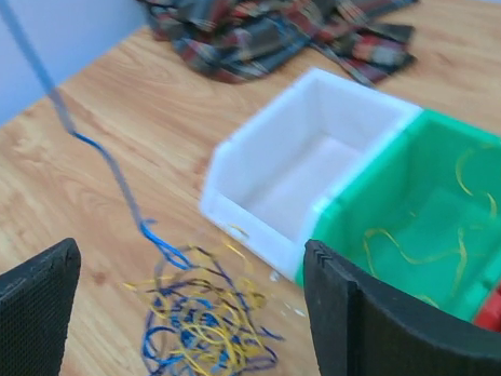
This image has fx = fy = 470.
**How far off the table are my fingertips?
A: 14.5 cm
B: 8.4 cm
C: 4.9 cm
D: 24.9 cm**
D

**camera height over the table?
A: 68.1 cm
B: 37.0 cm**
B

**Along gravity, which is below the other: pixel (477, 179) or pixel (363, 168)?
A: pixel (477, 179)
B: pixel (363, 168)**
A

